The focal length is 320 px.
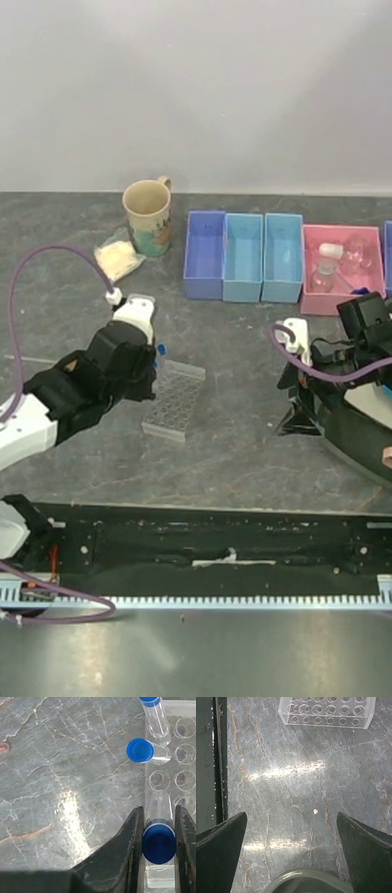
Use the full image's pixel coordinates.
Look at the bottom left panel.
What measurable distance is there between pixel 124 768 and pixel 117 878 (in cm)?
18.5

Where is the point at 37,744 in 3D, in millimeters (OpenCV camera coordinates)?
(-45, -39, 260)

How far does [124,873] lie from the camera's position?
0.264ft

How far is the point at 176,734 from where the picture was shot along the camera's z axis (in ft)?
0.797

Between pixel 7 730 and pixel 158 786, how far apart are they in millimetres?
124

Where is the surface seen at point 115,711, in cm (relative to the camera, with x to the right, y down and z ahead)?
(1.4, -6.6, 25.2)

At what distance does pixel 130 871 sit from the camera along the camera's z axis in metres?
0.081

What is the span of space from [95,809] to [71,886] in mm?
219

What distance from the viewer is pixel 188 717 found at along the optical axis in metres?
0.241

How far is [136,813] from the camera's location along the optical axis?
13.8cm

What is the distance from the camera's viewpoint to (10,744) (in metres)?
0.263

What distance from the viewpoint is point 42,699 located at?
0.257 m

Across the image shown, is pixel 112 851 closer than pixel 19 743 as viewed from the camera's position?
Yes

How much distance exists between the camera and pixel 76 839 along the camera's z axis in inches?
10.36

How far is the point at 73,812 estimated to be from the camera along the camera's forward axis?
0.859ft

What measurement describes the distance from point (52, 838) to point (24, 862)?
2.8 cm

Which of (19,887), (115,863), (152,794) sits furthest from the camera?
(152,794)

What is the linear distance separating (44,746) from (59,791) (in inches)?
1.46

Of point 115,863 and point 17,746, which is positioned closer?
point 115,863

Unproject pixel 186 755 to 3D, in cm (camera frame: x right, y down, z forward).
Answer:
(7.0, -3.1, 24.4)

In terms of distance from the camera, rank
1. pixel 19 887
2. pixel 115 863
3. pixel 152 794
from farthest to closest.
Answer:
1. pixel 152 794
2. pixel 115 863
3. pixel 19 887

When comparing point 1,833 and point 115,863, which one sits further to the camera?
point 1,833

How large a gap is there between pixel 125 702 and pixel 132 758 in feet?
0.332
